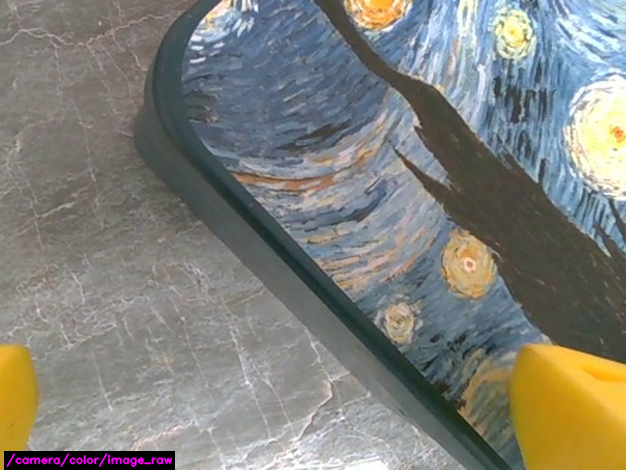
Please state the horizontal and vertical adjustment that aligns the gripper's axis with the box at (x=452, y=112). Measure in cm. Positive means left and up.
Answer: (-3.0, 4.1)
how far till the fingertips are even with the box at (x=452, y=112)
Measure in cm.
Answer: 1.8
